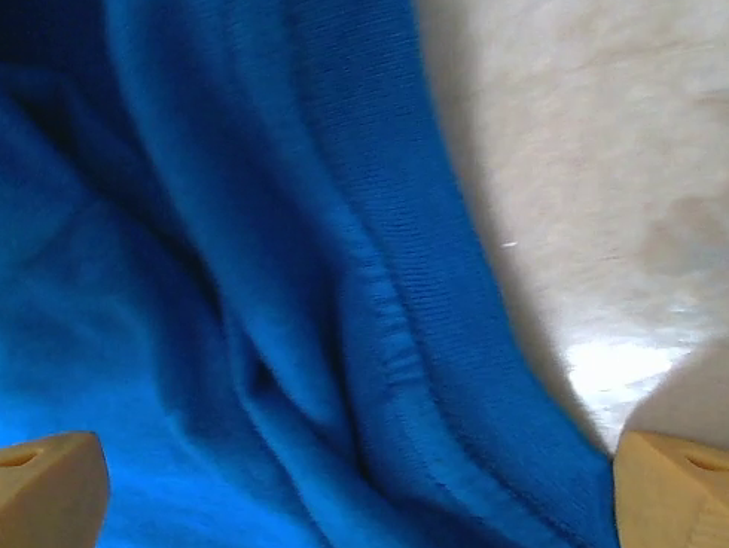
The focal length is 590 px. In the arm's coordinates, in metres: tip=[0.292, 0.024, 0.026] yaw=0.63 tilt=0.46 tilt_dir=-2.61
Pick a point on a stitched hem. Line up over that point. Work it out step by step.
Stitched hem: at (394, 343)
Spot straight below the gripper: (385, 419)
Offset right in the picture ≈ 0.000 m
Offset up in the picture ≈ 0.015 m
Picture right, in the arm's axes = (cos(yaw), sin(yaw)) = (cos(0.63), sin(0.63)) = (0.808, 0.589)
Picture up, in the arm's axes = (-sin(yaw), cos(yaw)) = (-0.589, 0.808)
Move = offset right · picture right + offset up · picture up = 0.000 · (0.808, 0.589) + 0.015 · (-0.589, 0.808) = (-0.009, 0.012) m
Goal = tip + move = (0.292, 0.024) + (-0.009, 0.012) = (0.283, 0.036) m
Length of the move = √((-0.009)² + 0.012²) = 0.015 m
Already lined up (within 0.02 m)? 0.015 < 0.02, so yes
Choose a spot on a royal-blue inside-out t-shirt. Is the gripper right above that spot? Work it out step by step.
Royal-blue inside-out t-shirt: at (180, 268)
Spot straight below the gripper: (385, 419)
Offset right in the picture ≈ -0.041 m
Offset up in the picture ≈ 0.022 m
Picture right, in the arm's axes = (cos(yaw), sin(yaw)) = (cos(0.63), sin(0.63)) = (0.808, 0.589)
Picture up, in the arm's axes = (-sin(yaw), cos(yaw)) = (-0.589, 0.808)
Move = offset right · picture right + offset up · picture up = -0.041 · (0.808, 0.589) + 0.022 · (-0.589, 0.808) = (-0.046, -0.006) m
Goal = tip + move = (0.292, 0.024) + (-0.046, -0.006) = (0.246, 0.018) m
Length of the move = √((-0.046)² + (-0.006)²) = 0.046 m
Lined up (within 0.02 m)? 0.046 ≥ 0.02, so no
